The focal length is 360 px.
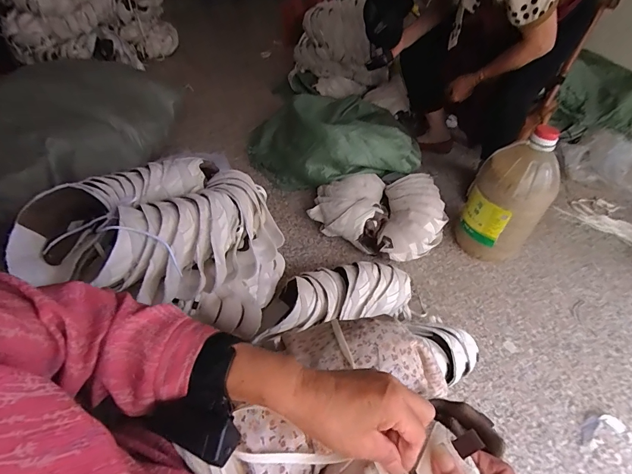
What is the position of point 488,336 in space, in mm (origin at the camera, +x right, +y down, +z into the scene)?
(455, 263, 955)

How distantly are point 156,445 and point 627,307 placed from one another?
1.29 m

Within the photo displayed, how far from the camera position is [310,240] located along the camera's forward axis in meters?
1.14

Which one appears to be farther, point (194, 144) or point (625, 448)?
point (194, 144)

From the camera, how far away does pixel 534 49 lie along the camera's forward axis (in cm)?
97.0

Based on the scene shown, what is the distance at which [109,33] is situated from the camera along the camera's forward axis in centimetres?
139.5

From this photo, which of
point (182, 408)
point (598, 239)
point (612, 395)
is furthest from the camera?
point (598, 239)

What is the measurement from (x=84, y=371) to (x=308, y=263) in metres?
0.81

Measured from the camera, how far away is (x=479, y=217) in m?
1.05

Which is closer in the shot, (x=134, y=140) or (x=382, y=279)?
(x=382, y=279)

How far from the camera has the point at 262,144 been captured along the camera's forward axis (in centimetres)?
132.7

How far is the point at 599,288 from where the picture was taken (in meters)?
1.10

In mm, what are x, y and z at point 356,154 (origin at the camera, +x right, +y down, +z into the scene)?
(127, -256, 1124)

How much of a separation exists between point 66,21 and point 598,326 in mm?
1992

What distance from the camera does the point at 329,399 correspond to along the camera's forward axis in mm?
284

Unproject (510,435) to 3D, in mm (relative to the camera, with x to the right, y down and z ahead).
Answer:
(421, 430, 783)

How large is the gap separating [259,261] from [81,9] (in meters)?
1.20

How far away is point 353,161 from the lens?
44.61 inches

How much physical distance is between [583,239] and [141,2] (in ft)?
6.27

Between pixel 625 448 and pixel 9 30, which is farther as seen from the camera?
pixel 9 30

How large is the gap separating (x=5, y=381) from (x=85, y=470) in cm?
6.9

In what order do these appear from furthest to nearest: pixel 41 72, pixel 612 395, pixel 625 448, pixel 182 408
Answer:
pixel 41 72 > pixel 612 395 > pixel 625 448 > pixel 182 408

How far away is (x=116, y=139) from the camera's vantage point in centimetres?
106.1
